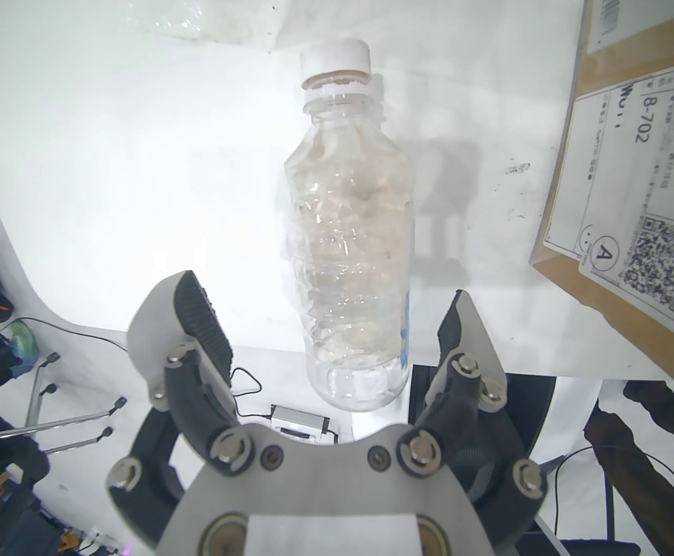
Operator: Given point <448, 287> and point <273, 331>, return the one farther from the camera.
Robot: point <273, 331>
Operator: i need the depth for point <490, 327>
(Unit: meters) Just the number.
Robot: 0.180
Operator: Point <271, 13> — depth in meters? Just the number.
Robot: 0.121
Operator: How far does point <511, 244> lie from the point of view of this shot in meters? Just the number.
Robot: 0.153
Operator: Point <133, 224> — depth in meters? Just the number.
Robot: 0.190
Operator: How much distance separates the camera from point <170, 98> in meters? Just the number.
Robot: 0.146
